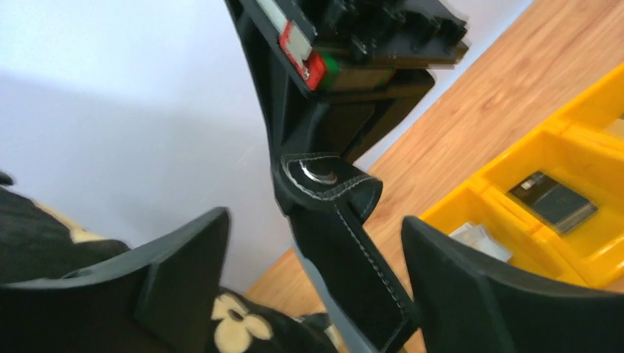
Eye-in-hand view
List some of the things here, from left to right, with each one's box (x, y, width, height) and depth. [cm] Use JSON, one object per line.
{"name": "black floral fabric", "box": [0, 186, 340, 167], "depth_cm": 26.8}
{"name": "yellow plastic tray", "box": [421, 64, 203, 224], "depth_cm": 36.9}

